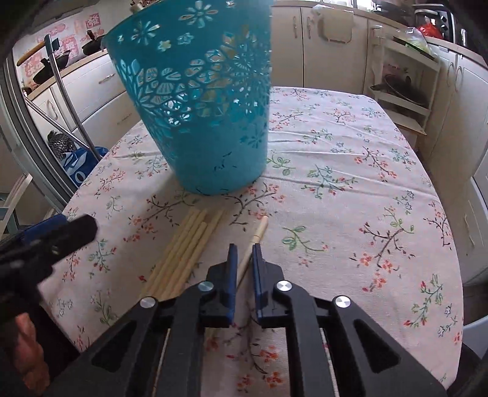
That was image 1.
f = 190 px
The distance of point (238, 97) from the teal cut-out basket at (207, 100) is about 21 mm.
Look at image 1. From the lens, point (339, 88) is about 850 mm away.
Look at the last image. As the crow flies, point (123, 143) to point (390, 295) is 414 mm.
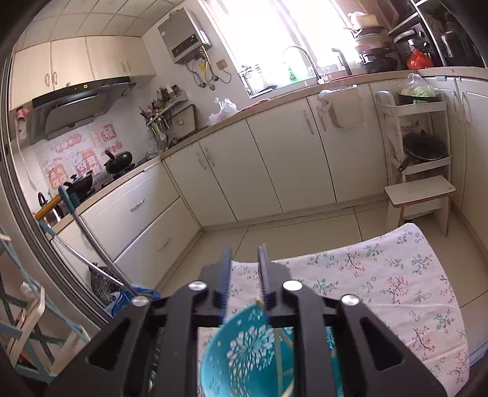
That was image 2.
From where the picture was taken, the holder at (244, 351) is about 153 mm away.
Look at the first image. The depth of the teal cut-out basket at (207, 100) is 99 mm.
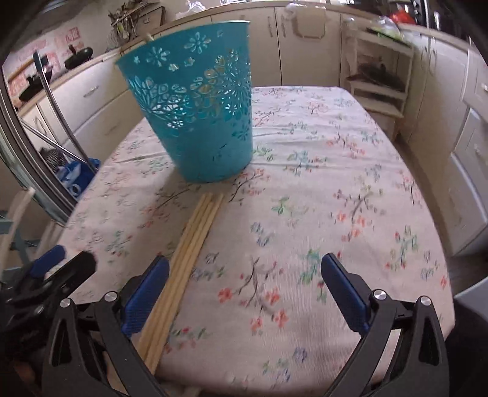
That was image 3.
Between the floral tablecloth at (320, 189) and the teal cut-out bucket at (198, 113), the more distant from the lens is the floral tablecloth.
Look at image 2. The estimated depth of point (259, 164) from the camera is 1143 mm.
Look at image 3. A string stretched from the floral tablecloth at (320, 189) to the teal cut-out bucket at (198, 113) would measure 136 mm.
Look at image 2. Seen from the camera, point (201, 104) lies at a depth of 1548 mm.
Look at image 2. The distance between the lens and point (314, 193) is 1129 mm.
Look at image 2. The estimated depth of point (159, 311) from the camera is 66 mm.
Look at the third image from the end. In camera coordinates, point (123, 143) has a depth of 277 mm.
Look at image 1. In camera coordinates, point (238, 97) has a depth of 107 mm.
